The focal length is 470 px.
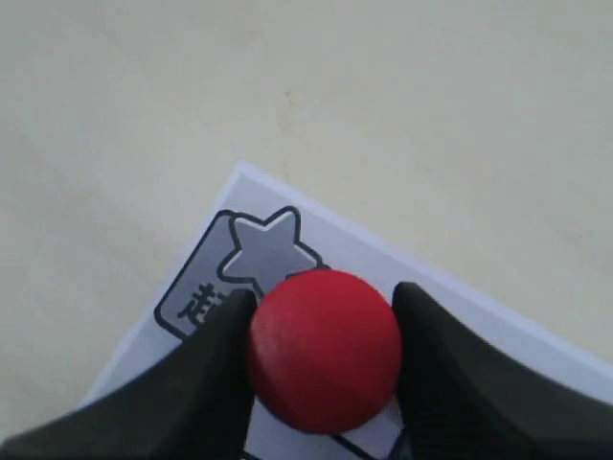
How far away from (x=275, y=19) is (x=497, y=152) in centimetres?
11.1

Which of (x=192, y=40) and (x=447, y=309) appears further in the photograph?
(x=192, y=40)

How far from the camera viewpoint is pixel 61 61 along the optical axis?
0.211 meters

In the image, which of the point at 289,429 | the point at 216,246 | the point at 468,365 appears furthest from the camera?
the point at 216,246

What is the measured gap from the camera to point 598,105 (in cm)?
18.8

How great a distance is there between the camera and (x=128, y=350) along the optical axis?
17.5 centimetres

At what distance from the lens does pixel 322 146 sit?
0.192 metres

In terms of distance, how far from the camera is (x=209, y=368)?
7.8 cm

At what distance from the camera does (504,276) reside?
0.172 meters

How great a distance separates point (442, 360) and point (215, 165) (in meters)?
0.134

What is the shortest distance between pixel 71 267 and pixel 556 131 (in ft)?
0.643

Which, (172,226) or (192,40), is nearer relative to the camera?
(172,226)

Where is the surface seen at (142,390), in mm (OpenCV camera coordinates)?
(-24, 27, 71)

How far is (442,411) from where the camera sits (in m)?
0.080

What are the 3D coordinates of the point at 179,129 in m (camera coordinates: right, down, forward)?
(-0.053, -0.034, 0.198)

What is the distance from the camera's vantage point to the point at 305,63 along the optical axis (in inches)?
7.98

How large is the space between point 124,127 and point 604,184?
7.52 inches

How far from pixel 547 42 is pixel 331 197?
111 millimetres

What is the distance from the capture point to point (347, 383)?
9.8 centimetres

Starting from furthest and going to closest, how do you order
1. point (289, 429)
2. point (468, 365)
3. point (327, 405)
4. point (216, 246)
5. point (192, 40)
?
point (192, 40) > point (216, 246) > point (289, 429) > point (327, 405) > point (468, 365)

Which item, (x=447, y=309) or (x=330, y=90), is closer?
(x=447, y=309)

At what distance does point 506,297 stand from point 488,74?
0.298ft

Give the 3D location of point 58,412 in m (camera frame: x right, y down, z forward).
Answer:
(-0.088, 0.071, 0.169)
